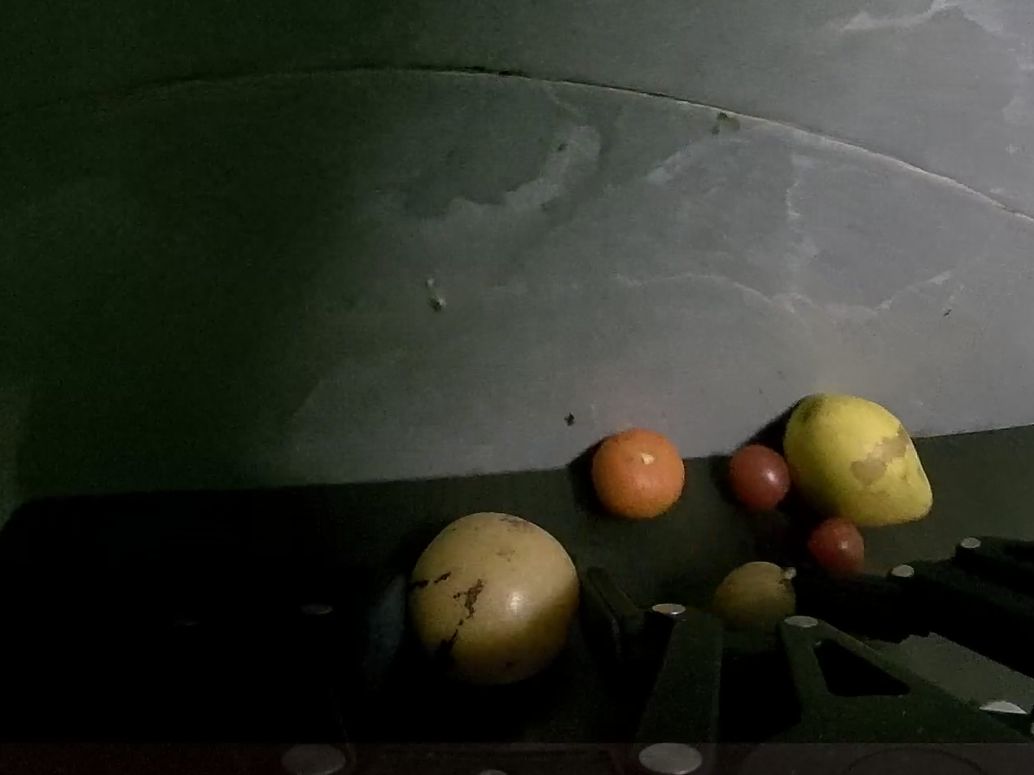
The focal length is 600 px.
**Looking from the orange mandarin at (637, 472) in the image, is the large round tan fruit at (495, 598) up or down?**
Down.

**Is the yellow mango at (857, 460) on the right-hand or left-hand side of the large round tan fruit at (495, 598) in this picture?**
Right.

**Is the orange mandarin at (637, 472) less than 2 cm wide? True or false?**
False.

**Looking at the picture, would you say the yellow mango at (857, 460) is left or right of the orange mandarin at (637, 472)?**
Right.

**On screen, must the large round tan fruit at (495, 598) move down or up to reach the yellow mango at (857, 460)?**
Up.

